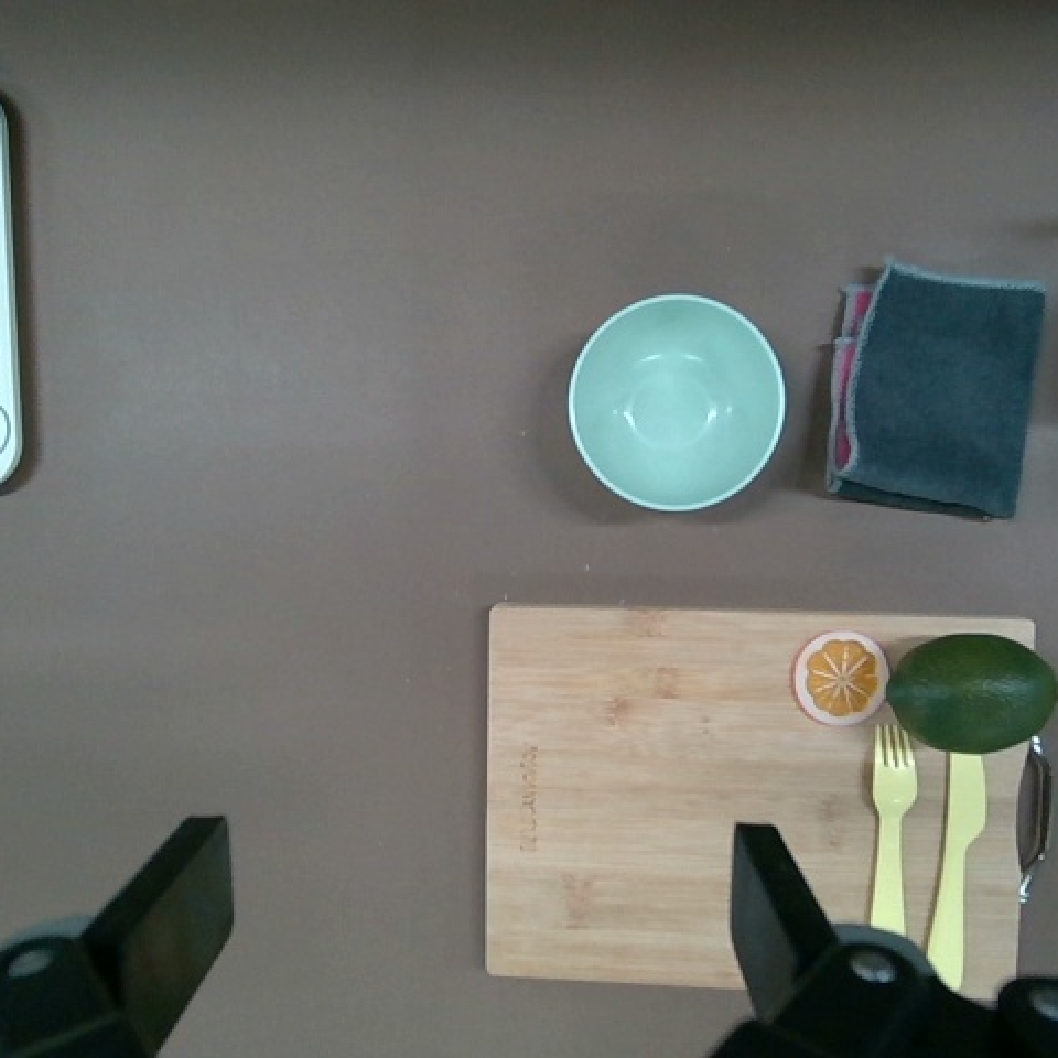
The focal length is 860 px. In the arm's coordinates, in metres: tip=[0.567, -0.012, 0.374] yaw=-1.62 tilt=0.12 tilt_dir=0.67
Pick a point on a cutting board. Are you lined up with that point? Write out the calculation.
Cutting board: at (651, 728)
Where the gripper would land: (568, 613)
Error right in the picture ≈ 0.051 m
Error up in the picture ≈ -0.073 m
Picture right, in the arm's axes = (cos(yaw), sin(yaw)) = (cos(-1.62), sin(-1.62)) = (-0.049, -0.999)
Picture up, in the arm's axes = (-sin(yaw), cos(yaw)) = (0.999, -0.049)
Move = error right × picture right + error up × picture up = 0.051 × (-0.049, -0.999) + (-0.073) × (0.999, -0.049) = (-0.075, -0.047) m
Target = tip + move = (0.567, -0.012) + (-0.075, -0.047) = (0.492, -0.059) m
Distance to move = √((-0.075)² + (-0.047)²) = 0.089 m
Lined up (within 0.02 m)? 0.089 ≥ 0.02, so no
